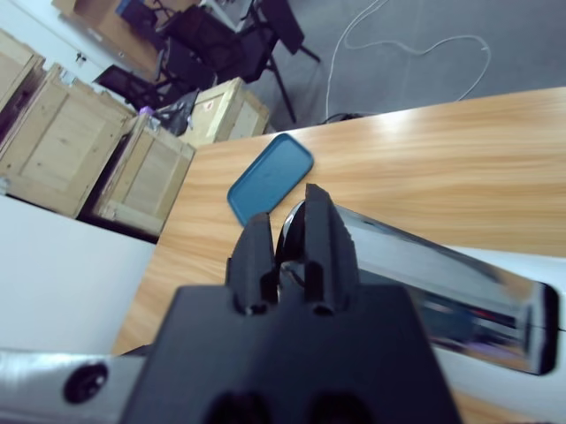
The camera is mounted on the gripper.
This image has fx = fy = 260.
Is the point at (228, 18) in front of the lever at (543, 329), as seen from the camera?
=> no
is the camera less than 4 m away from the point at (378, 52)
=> yes
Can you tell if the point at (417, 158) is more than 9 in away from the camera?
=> yes
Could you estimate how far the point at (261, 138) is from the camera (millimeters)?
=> Maybe 747 mm.
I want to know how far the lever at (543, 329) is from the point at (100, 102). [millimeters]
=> About 1393 mm apart.
